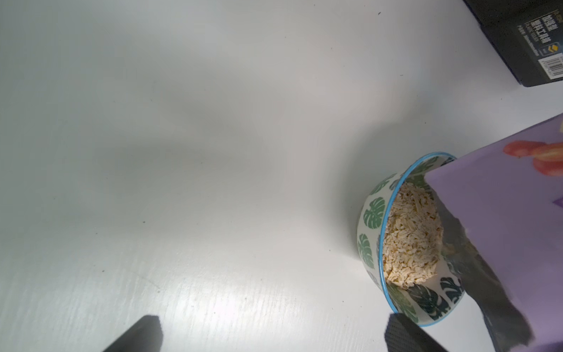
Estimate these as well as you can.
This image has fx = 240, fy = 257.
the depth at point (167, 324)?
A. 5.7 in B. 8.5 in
A
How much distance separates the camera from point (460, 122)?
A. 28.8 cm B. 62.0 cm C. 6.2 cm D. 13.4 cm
A
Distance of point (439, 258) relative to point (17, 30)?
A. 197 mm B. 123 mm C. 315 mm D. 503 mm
C
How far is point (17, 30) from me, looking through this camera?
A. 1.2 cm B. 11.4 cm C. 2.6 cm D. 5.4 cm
B
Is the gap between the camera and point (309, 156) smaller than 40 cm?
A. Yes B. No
A
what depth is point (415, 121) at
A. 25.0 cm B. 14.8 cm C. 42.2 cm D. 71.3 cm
A
